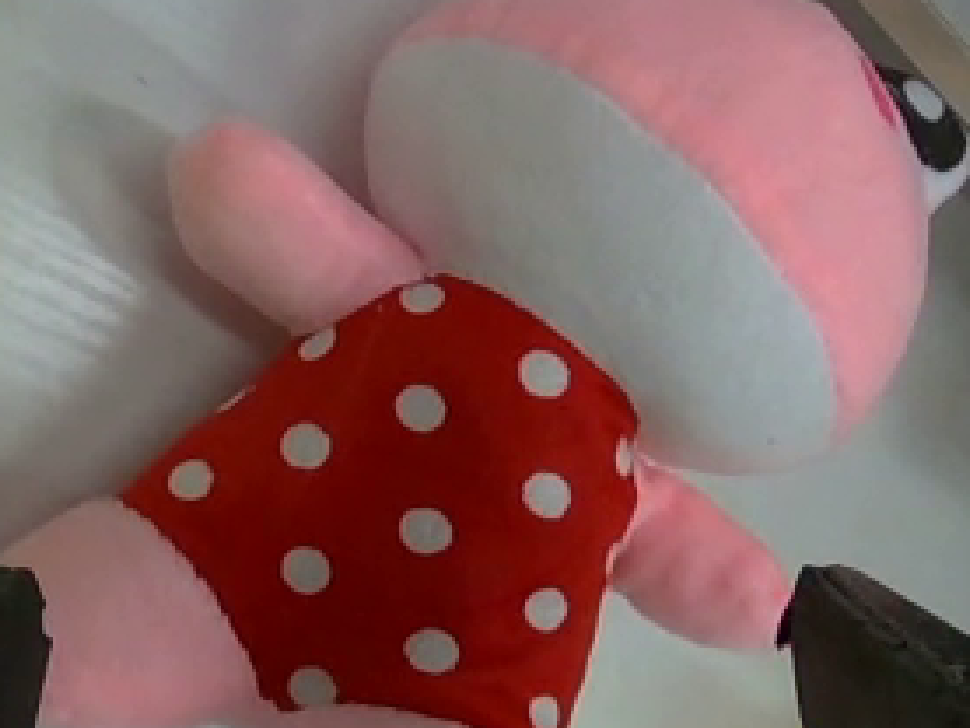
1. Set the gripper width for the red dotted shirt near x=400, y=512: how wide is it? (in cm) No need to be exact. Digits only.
7
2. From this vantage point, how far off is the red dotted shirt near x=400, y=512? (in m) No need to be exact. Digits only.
0.21
